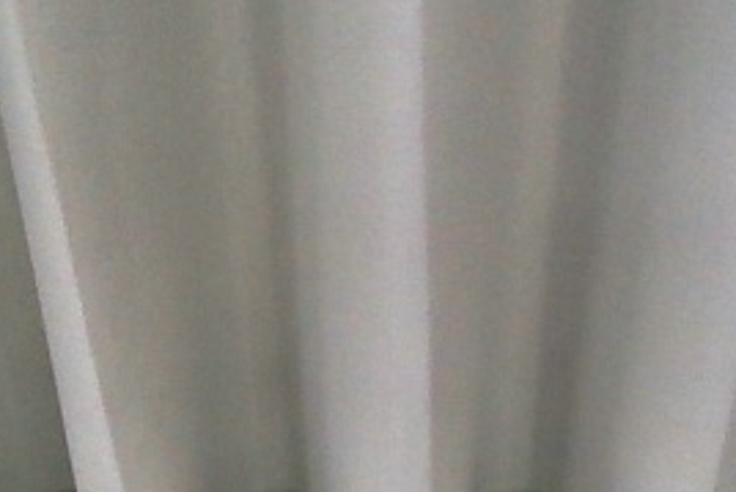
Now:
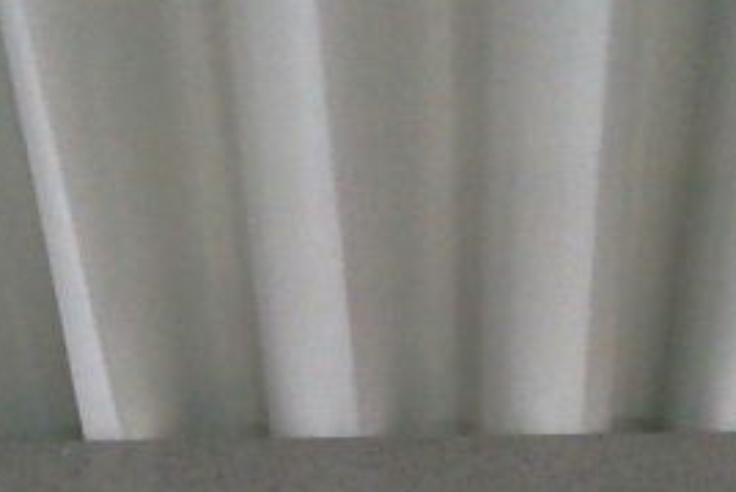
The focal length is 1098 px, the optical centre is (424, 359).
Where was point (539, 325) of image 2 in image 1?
[661, 408]
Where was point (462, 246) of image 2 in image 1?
[562, 302]
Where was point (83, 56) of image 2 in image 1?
[99, 65]
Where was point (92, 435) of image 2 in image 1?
out of view
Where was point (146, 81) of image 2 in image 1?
[177, 93]
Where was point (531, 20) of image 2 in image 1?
[694, 34]
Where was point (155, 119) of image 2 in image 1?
[186, 142]
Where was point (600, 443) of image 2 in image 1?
out of view
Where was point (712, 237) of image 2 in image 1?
out of view
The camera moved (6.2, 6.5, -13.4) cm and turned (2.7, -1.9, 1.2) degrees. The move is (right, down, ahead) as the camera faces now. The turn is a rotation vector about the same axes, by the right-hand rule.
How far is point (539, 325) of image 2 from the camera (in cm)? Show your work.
Match in image 1: (661, 408)
Lens distortion: small
Without the rotation = (661, 408) rotated by (-2.7, 1.9, -1.2) degrees = (702, 455)
Parallax in x = 702 - 539 = 163 px
Pixels from centre = 702 - 424 = 278 px
Depth = (focal length * move right - pixels from centre * move ahead) / parallax = (1098 * 6.2 - 278 * (-13.4)) / 163 = (6807.6 - (-3725.2)) / 163 = 10532.8 / 163 = 64.6 cm
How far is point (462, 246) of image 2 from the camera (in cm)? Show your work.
Match in image 1: (562, 302)
Lens distortion: small
Without the rotation = (562, 302) rotated by (-2.7, 1.9, -1.2) degrees = (598, 350)
Parallax in x = 598 - 462 = 136 px
Pixels from centre = 598 - 424 = 174 px
Depth = (focal length * move right - pixels from centre * move ahead) / parallax = (1098 * 6.2 - 174 * (-13.4)) / 136 = (6807.6 - (-2331.6)) / 136 = 9139.2 / 136 = 67.2 cm
